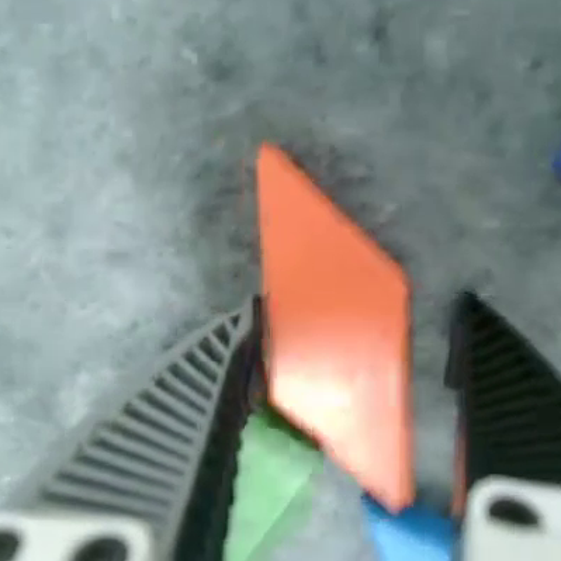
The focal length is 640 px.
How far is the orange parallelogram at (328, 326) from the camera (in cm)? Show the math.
Physical size: about 2.4 cm
Edges: (268, 329), (411, 323)
Size in pixels = sqrt((411 - 268)^2 + (329 - 323)^2) = 143 px
Distance from the camera = focal length * physical size / size in pixels = 640 * 2.4 / 143 = 10.7 cm
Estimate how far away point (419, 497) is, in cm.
13.4
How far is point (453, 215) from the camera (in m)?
0.11
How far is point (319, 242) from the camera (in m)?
0.11
